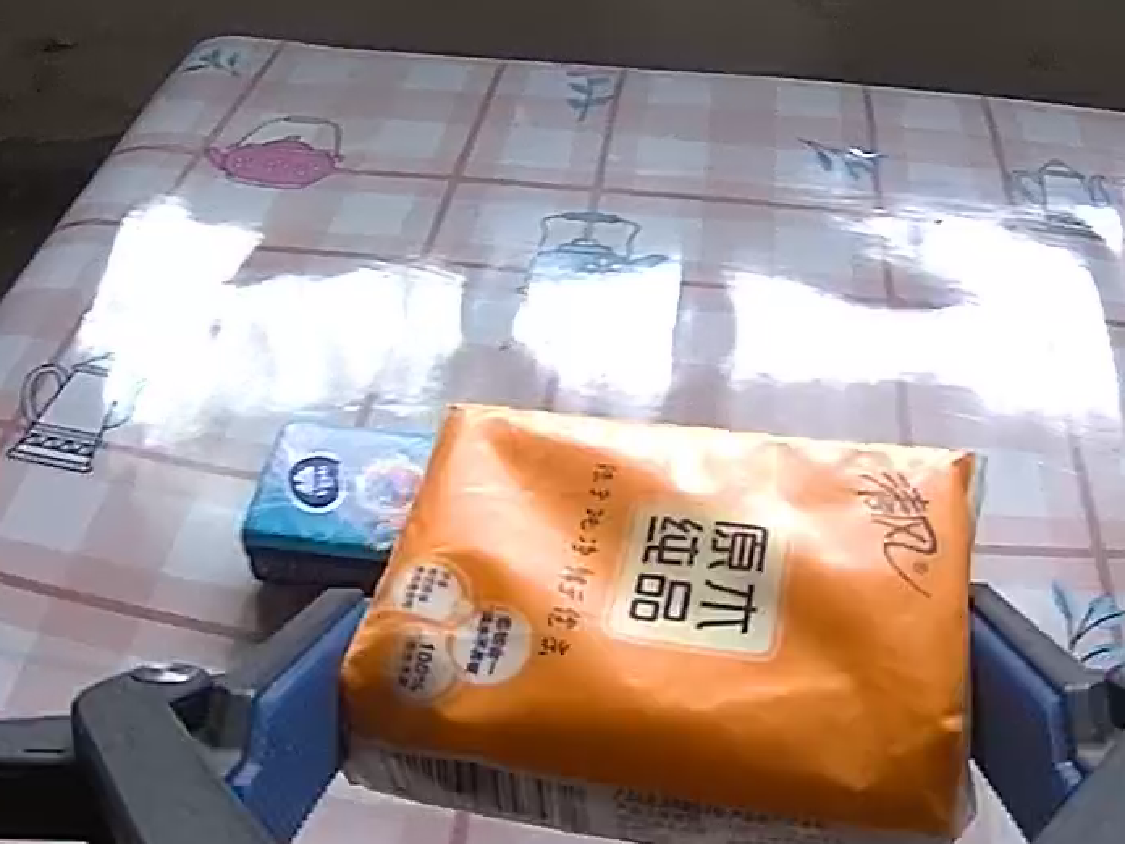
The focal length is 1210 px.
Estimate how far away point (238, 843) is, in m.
0.072
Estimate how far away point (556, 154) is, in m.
0.556
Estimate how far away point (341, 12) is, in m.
1.140
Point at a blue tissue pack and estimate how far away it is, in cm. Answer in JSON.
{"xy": [337, 485], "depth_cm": 35.8}
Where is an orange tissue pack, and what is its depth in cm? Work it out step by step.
Pixel: (624, 631)
Edge pixels: (368, 612), (966, 668)
Size in the image = sqrt((966 - 368)^2 + (668 - 612)^2) = 601 px
Real size: about 6.5 cm
Depth = focal length * real size / size in the image = 1210 * 6.5 / 601 = 13.1 cm
